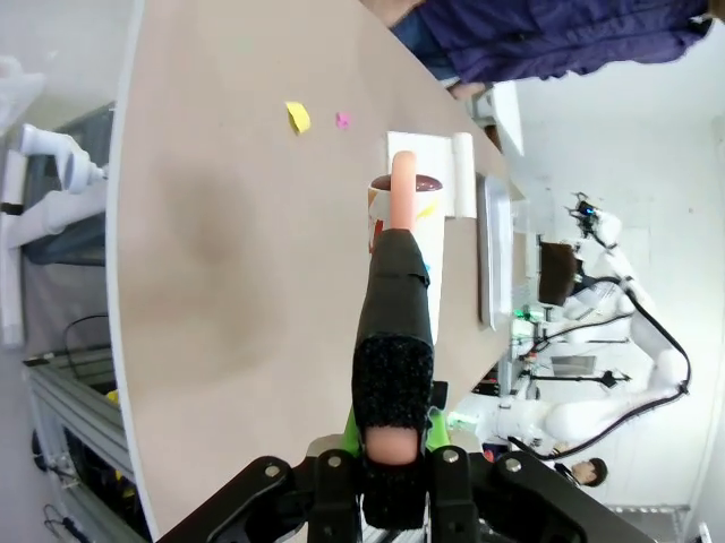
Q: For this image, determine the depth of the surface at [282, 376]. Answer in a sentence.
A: It's 325 mm away.
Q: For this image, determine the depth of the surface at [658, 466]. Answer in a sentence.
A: It's 3057 mm away.
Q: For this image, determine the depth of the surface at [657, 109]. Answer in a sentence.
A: It's 2916 mm away.
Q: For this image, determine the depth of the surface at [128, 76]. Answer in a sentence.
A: It's 196 mm away.
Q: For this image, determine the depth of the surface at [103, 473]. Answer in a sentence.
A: It's 657 mm away.
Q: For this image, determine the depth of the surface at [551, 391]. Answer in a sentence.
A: It's 3448 mm away.
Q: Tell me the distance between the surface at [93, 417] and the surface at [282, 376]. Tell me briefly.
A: Approximately 329 mm.
